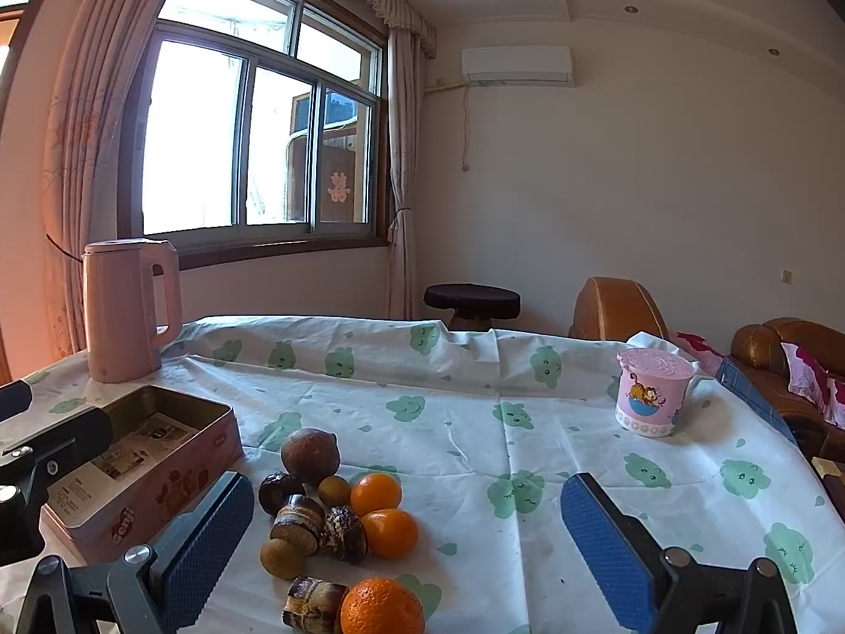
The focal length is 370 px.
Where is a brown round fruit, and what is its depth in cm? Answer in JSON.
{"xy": [309, 452], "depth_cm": 27.4}
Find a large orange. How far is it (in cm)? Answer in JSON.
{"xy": [383, 621], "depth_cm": 14.5}
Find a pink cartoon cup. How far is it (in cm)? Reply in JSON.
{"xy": [655, 378], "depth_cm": 34.5}
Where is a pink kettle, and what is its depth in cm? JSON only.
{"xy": [124, 342], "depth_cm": 44.9}
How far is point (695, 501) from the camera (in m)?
0.254
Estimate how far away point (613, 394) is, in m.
0.455
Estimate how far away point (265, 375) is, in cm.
49.8
